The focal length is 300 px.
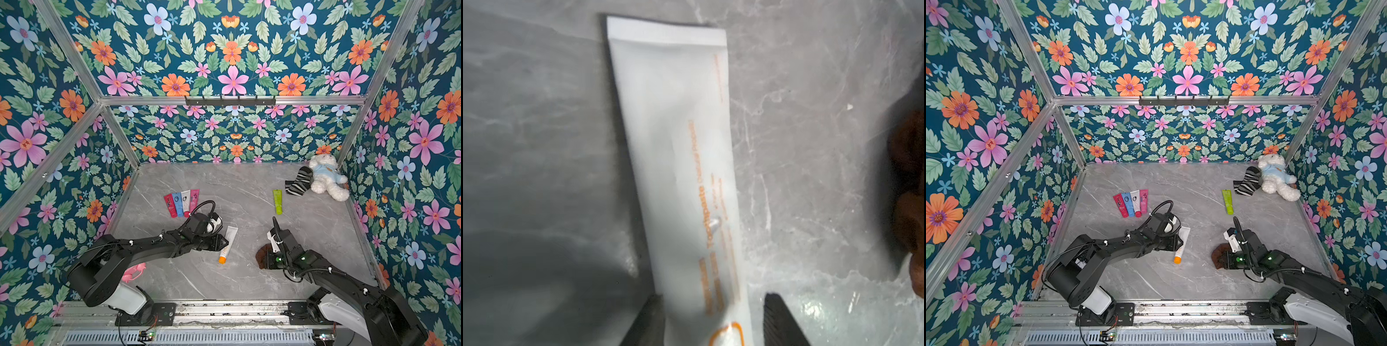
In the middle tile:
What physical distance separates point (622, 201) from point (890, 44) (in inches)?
8.30

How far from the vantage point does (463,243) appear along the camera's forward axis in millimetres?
93

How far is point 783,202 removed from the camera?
0.492ft

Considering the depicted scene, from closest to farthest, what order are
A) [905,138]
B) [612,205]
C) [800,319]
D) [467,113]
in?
[467,113], [612,205], [800,319], [905,138]

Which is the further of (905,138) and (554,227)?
(905,138)

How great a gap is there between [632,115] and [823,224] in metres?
0.122

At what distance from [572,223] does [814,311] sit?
13.5cm

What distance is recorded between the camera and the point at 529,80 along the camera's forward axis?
96mm

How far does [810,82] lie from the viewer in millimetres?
156

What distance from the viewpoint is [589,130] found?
0.346ft

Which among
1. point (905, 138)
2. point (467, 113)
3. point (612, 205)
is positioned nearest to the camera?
point (467, 113)

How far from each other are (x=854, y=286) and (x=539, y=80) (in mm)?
196

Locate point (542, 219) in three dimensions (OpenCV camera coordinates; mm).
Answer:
(-48, 13, 102)

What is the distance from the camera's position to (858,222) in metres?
0.183

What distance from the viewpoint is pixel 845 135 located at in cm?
17.3

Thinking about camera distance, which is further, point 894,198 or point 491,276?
point 894,198

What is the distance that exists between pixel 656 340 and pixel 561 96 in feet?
0.260

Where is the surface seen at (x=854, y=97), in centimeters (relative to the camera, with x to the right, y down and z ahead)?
(10.3, -4.5, 17.5)

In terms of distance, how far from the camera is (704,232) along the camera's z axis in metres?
0.120

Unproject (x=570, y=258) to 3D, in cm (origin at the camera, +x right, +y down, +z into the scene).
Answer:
(-4.0, 2.6, 10.6)

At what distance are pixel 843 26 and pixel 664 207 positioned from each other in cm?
15.1

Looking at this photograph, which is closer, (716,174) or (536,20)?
(536,20)

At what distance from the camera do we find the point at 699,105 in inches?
4.76
